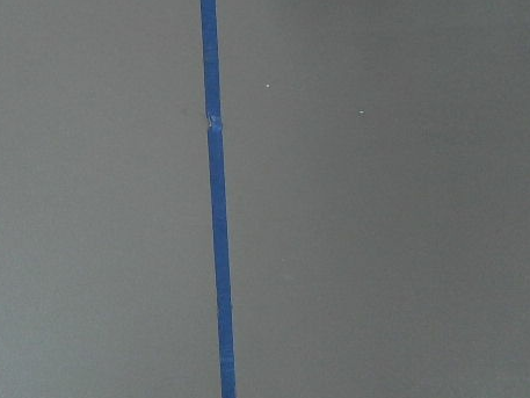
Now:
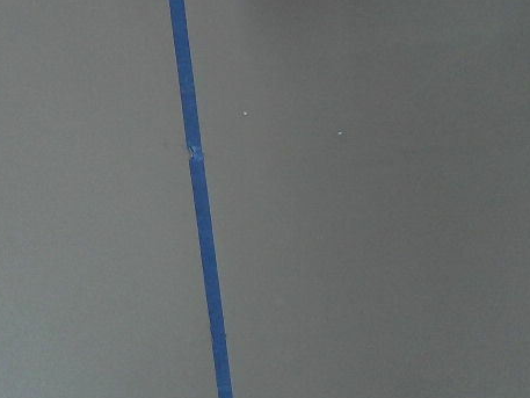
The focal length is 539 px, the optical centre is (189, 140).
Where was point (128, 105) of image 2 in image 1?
[149, 69]
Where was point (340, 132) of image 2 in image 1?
[362, 111]
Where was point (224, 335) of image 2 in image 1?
[230, 308]
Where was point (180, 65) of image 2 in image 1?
[204, 32]
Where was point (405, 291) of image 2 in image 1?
[414, 275]
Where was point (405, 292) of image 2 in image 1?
[414, 276]
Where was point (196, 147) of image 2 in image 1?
[215, 117]
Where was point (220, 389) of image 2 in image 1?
[223, 360]
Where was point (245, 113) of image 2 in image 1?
[267, 85]
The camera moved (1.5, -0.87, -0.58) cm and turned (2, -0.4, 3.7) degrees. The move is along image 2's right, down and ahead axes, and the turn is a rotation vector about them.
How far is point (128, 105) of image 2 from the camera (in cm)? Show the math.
Match in image 1: (149, 69)
Lens distortion: small
Corrected for the turn = (149, 69) rotated by (-2, 0.4, -3.7) degrees = (149, 91)
Shift in x = 149 - 128 = 21 px
Pixels from centre = 149 - 189 = -40 px
Depth = (focal length · move right - pixels from centre · move ahead) / shift = (539 · 1.5 - (-40) · (-0.58)) / 21 = (808.5 - 23.2) / 21 = 785.3 / 21 = 37.4 cm
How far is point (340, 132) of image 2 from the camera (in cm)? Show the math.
Match in image 1: (362, 111)
Lens distortion: small
Corrected for the turn = (362, 111) rotated by (-2, 0.4, -3.7) degrees = (364, 119)
Shift in x = 364 - 340 = 24 px
Pixels from centre = 364 - 189 = 175 px
Depth = (focal length · move right - pixels from centre · move ahead) / shift = (539 · 1.5 - 175 · (-0.58)) / 24 = (808.5 - (-101.5)) / 24 = 910 / 24 = 37.9 cm
